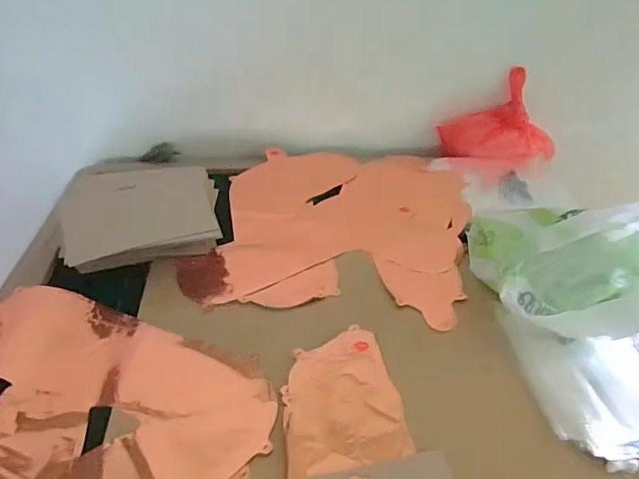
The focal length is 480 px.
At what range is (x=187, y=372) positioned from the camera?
0.54 meters

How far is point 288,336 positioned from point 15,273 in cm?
42.0

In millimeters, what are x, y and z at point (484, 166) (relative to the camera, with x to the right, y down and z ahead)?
(324, -144, 922)

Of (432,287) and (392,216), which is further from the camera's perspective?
(392,216)

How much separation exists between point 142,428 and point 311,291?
26.6 centimetres

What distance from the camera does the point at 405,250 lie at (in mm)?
751

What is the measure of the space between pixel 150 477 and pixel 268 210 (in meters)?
0.46

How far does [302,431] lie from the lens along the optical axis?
0.49 m

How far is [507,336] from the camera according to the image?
0.58 m

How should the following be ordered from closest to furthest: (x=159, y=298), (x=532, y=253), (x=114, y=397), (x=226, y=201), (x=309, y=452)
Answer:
1. (x=309, y=452)
2. (x=114, y=397)
3. (x=532, y=253)
4. (x=159, y=298)
5. (x=226, y=201)

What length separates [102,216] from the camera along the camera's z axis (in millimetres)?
667

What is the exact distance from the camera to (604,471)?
481mm

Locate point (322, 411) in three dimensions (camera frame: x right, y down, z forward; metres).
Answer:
(0.004, 0.182, 0.504)

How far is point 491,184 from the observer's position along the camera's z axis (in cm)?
91.9

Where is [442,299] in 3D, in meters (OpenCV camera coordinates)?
(0.172, 0.083, 0.657)

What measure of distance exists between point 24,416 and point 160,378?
143 mm

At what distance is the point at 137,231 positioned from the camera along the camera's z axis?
692mm

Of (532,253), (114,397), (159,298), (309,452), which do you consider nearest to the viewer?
(309,452)

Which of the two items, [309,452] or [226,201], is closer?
[309,452]

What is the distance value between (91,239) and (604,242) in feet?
2.29

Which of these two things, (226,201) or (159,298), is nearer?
(159,298)

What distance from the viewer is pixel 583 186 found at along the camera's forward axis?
4.803 ft

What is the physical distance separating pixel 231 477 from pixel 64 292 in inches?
13.69
